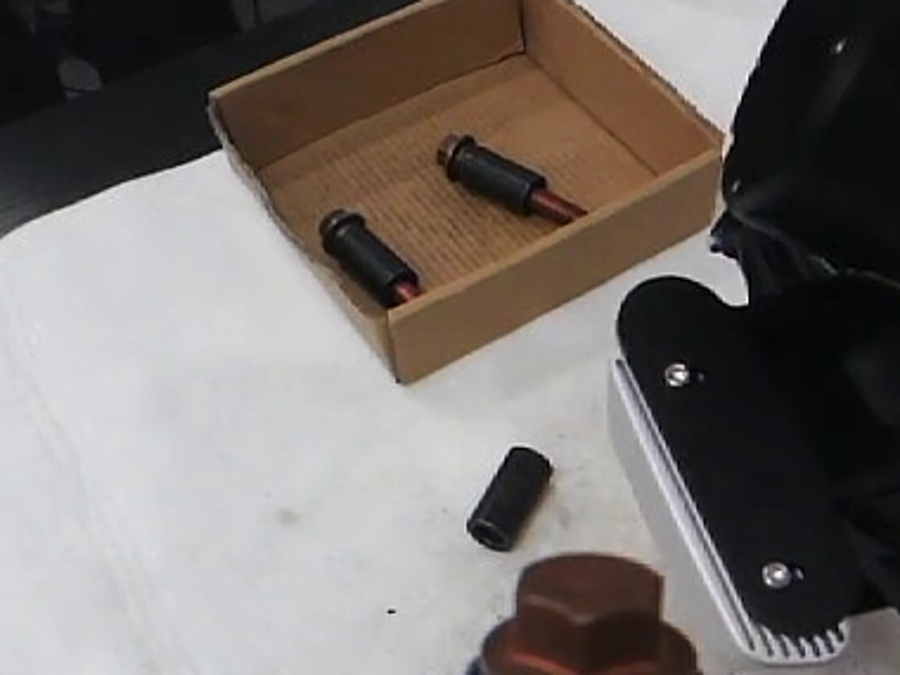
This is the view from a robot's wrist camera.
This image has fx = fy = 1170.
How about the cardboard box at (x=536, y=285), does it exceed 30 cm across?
no
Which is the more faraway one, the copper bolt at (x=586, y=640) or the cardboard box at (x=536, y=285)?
My answer is the cardboard box.
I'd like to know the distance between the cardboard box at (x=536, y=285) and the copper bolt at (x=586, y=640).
34.6 cm
